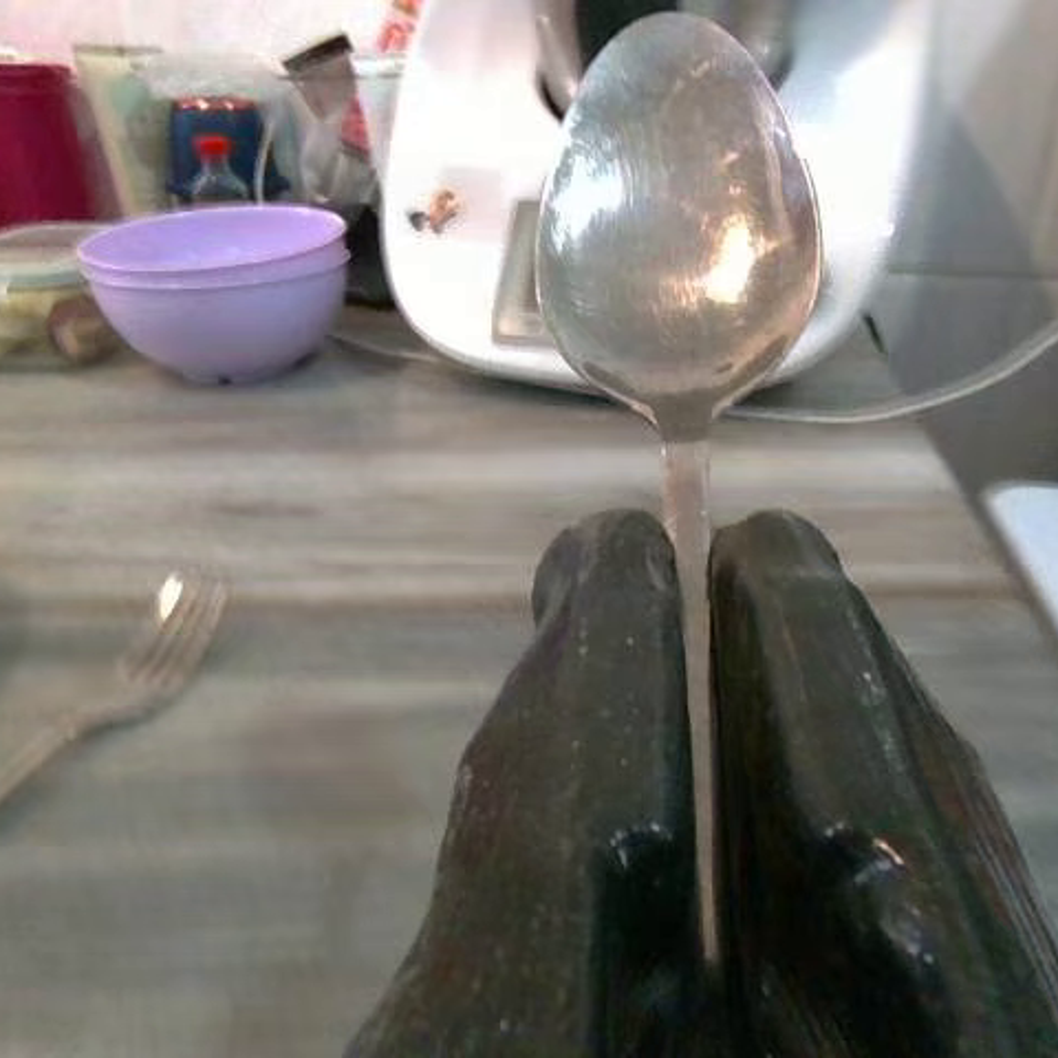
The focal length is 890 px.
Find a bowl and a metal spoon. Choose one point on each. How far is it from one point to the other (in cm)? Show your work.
Bowl: at (241, 331), depth ≈ 46.9 cm
Metal spoon: at (677, 236), depth ≈ 12.0 cm
Gap across the image ≈ 21.0 cm
Depth gap = 46.9 - 12.0 = 34.9 cm
Distance = √(gap across the image² + depth gap²) = √(21.0² + 34.9²) = 40.7 cm
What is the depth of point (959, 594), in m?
0.30
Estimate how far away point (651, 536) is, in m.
0.10
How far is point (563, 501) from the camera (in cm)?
36.8
